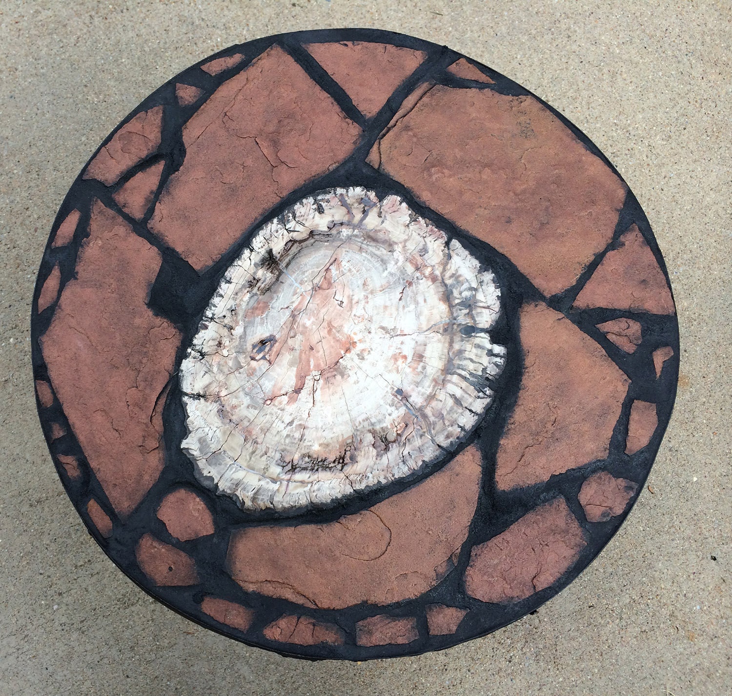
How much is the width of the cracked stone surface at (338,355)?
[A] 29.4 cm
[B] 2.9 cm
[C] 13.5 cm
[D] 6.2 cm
A
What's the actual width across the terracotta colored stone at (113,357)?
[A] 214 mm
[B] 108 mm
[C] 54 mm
B
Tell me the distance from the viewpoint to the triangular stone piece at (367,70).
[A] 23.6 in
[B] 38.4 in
A
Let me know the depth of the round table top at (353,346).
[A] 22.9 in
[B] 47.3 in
A
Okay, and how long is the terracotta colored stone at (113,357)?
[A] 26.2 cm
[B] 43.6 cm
A
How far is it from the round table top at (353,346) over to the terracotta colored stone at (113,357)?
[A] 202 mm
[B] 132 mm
A
